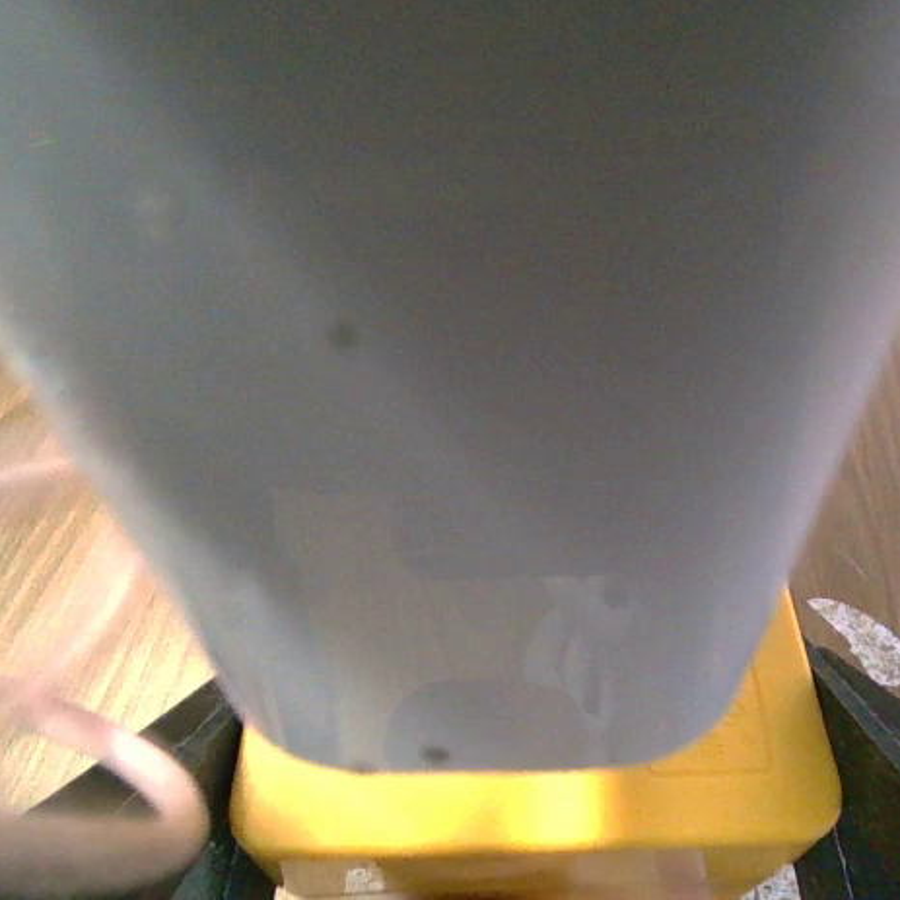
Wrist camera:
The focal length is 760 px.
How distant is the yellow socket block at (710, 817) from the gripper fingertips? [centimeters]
4.1
